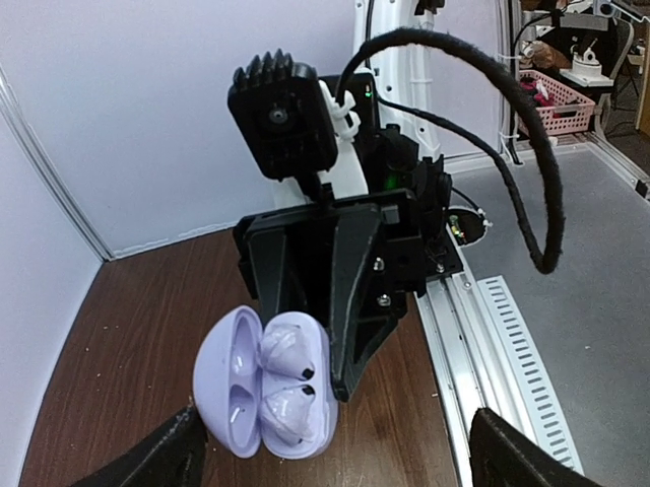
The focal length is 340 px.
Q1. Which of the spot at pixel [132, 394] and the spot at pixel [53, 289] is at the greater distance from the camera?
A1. The spot at pixel [53, 289].

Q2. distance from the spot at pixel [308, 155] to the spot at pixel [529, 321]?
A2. 37.4 cm.

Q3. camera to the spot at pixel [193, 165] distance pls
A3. 65.5 cm.

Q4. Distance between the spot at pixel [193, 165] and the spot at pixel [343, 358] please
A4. 65.4 cm.

